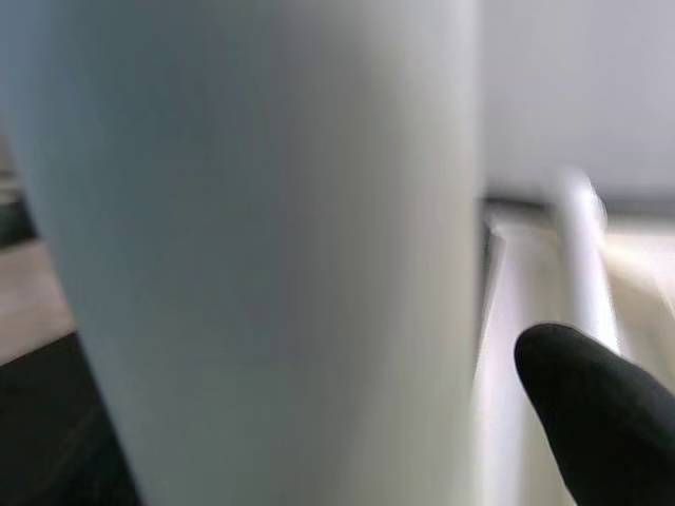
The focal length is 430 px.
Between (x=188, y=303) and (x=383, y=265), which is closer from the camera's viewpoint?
(x=188, y=303)

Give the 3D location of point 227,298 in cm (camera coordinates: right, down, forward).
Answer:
(-1.8, 0.8, 7.1)

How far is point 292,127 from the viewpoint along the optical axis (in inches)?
2.93

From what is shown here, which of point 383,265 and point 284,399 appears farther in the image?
point 383,265

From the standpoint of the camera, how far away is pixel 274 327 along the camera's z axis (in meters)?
0.07

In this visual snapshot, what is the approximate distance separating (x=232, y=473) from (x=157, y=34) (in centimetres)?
7.1

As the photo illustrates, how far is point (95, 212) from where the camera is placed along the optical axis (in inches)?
3.27

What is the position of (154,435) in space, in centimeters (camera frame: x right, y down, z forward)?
(-2.9, 3.0, 6.8)

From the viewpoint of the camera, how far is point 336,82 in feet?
0.27

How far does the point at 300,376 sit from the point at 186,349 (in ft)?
0.06

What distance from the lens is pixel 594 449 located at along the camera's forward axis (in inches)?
2.73

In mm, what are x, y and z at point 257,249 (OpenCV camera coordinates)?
(-14, 0, 72)

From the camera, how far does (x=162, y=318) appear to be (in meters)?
0.07

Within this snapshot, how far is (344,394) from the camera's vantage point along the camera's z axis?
0.258ft

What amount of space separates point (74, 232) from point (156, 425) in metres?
0.05

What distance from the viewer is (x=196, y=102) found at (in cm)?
7.0

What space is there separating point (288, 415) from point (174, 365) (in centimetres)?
2.1

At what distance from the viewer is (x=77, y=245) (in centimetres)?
9.1

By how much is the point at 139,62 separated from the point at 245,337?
49 millimetres

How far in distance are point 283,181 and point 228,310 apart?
0.078 feet

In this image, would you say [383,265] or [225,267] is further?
[383,265]
